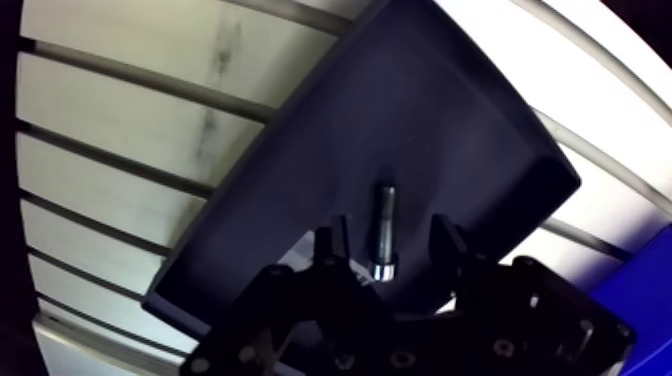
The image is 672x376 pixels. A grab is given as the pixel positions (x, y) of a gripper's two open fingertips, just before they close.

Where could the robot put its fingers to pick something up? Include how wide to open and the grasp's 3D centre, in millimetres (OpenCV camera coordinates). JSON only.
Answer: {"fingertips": [[368, 279], [395, 164]], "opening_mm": 69, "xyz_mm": [30, 18, 190]}

